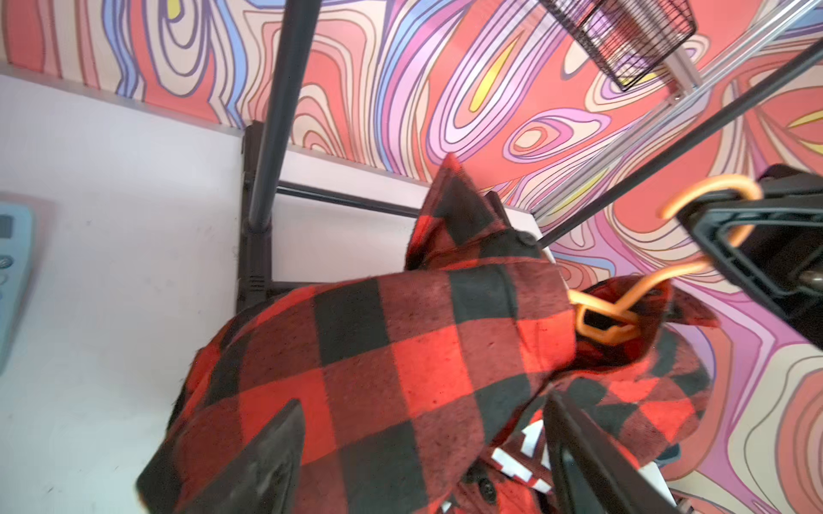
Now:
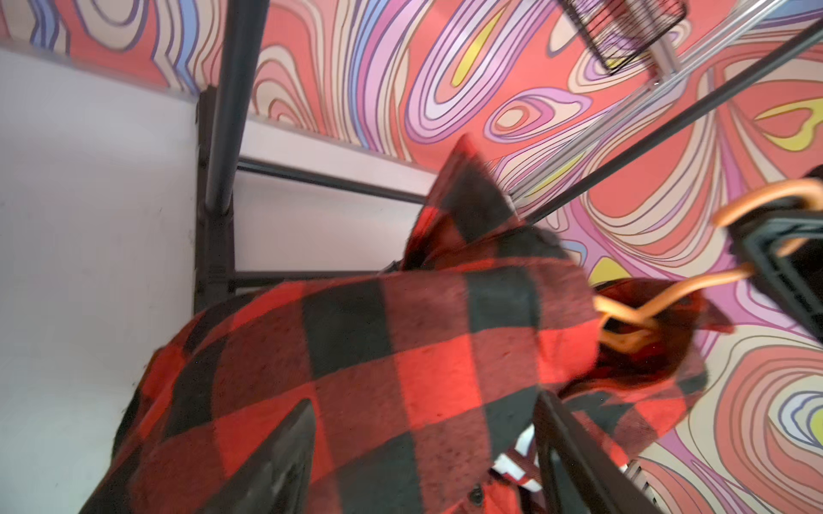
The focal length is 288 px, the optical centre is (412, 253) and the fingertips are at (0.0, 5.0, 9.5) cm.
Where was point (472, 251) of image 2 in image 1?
[460, 252]
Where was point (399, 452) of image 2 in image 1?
[400, 439]
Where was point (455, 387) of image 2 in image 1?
[448, 375]
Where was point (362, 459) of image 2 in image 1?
[364, 442]
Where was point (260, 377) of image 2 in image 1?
[278, 361]
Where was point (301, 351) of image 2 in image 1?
[312, 341]
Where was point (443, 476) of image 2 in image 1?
[443, 461]
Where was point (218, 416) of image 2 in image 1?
[243, 390]
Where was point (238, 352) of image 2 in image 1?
[262, 341]
